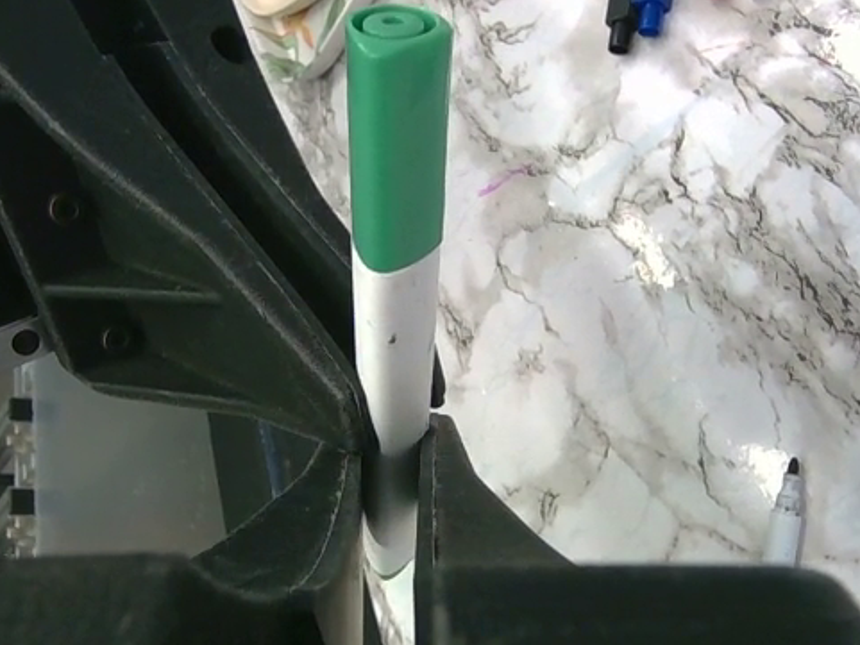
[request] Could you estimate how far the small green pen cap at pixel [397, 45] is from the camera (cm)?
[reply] 7.6
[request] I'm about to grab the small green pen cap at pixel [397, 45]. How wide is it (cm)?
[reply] 1.2
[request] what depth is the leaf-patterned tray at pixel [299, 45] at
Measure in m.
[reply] 0.481
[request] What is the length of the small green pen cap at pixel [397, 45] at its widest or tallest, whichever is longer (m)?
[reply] 0.032
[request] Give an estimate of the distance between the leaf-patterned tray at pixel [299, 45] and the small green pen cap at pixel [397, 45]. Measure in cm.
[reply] 44.7
